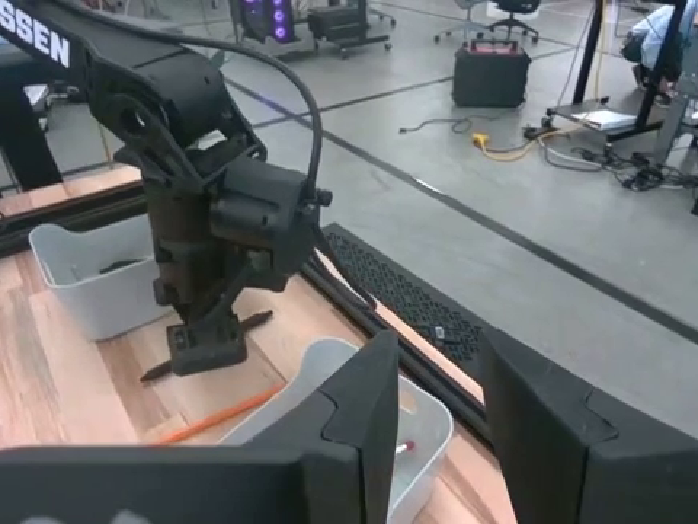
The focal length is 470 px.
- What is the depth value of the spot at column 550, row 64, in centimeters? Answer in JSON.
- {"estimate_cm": 436.0}
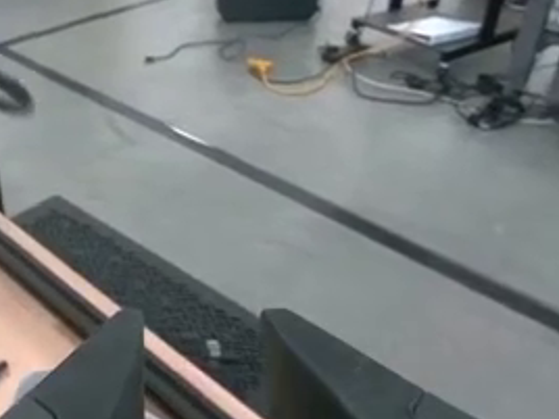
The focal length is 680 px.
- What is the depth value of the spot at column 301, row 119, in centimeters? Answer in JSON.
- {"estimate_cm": 277.2}
